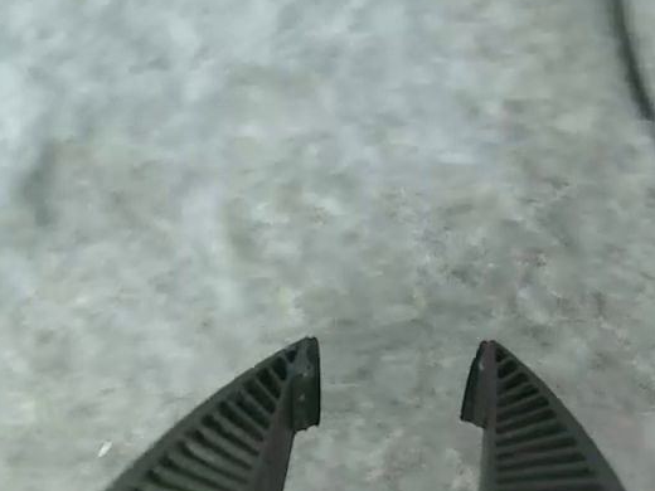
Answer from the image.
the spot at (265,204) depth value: 6.0 in
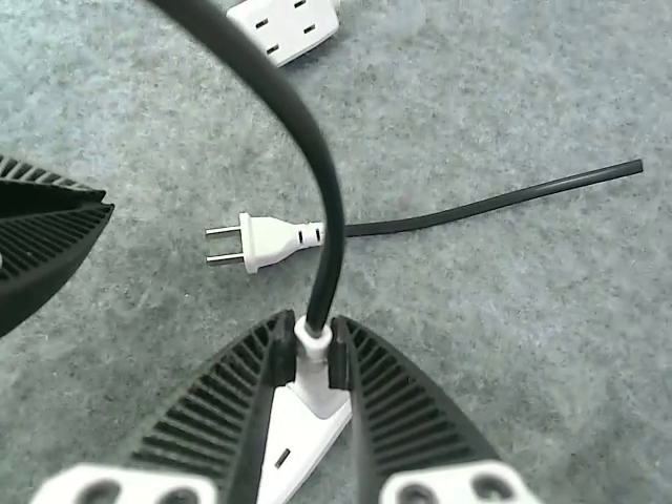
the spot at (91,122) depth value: 10.3 in
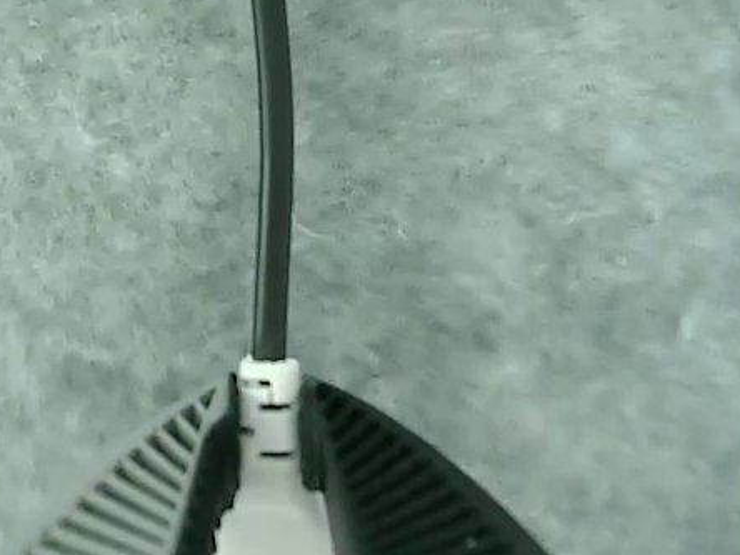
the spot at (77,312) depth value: 5.9 in
